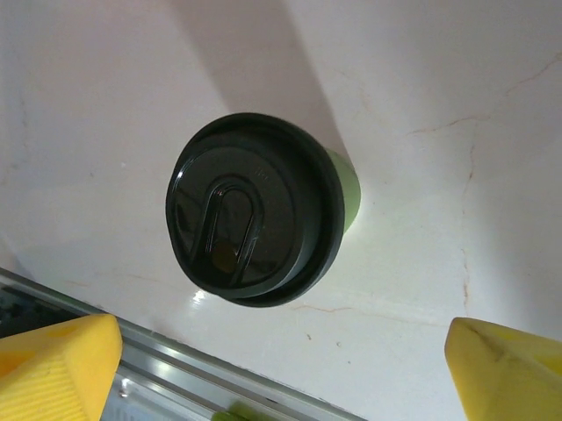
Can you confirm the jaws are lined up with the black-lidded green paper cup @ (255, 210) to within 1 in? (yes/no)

Yes

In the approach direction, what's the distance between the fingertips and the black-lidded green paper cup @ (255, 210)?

5.6 cm

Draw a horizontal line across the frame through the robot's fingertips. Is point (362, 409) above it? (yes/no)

No

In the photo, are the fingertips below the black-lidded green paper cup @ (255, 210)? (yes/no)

Yes

